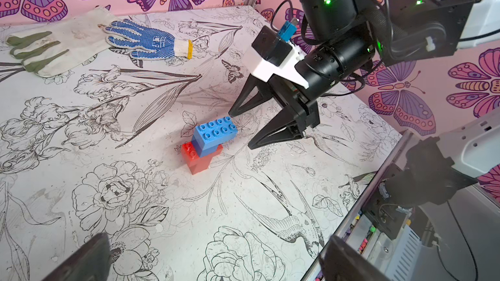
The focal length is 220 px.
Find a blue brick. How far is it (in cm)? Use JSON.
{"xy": [216, 131], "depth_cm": 33.6}
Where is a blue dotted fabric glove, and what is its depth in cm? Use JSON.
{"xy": [151, 43], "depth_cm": 57.2}
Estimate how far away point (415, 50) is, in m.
0.250
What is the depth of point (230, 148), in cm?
44.6
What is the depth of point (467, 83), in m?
0.550
